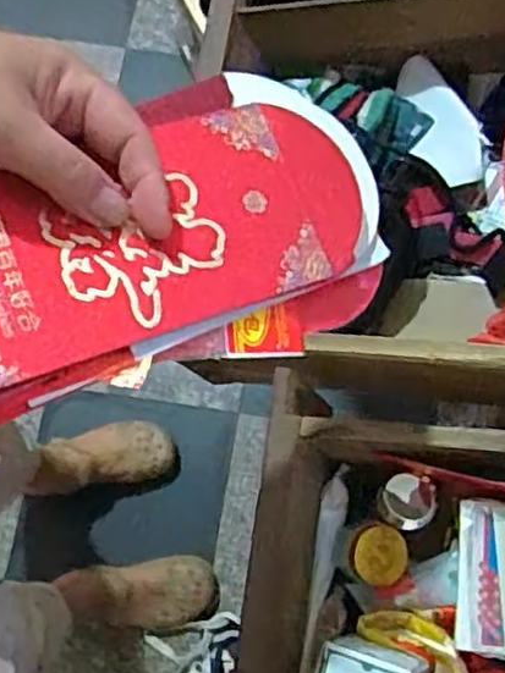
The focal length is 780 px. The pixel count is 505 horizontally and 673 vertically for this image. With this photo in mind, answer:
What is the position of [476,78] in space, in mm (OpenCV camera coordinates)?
(179, -206, 629)

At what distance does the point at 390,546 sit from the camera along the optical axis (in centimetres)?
49.1

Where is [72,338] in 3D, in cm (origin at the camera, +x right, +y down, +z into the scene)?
(-6.9, 0.1, 30.7)

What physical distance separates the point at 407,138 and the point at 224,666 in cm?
81.1

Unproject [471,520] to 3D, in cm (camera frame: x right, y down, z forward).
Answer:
(13.5, 11.4, 46.6)

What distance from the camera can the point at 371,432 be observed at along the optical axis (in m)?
0.468

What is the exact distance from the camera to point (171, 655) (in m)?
1.109

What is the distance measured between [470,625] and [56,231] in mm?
333

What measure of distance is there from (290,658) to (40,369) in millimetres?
291

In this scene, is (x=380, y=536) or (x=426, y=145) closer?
(x=380, y=536)

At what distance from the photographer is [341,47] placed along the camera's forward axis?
0.631 m

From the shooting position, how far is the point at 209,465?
1212 mm

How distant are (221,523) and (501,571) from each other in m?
0.763

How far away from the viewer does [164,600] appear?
1080mm

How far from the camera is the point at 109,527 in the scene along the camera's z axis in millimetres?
1211

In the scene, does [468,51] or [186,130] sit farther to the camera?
[468,51]

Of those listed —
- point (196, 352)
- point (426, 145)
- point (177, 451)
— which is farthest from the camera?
point (177, 451)

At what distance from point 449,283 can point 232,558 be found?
2.325ft

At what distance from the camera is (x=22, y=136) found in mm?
298

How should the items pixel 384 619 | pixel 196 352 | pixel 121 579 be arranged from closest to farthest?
1. pixel 196 352
2. pixel 384 619
3. pixel 121 579

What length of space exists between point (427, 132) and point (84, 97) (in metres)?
0.360

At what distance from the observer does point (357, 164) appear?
0.367 metres
